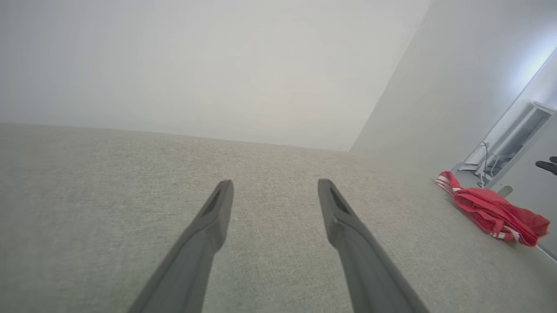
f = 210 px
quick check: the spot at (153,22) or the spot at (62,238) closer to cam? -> spot at (62,238)
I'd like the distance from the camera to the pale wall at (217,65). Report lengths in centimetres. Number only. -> 45.1
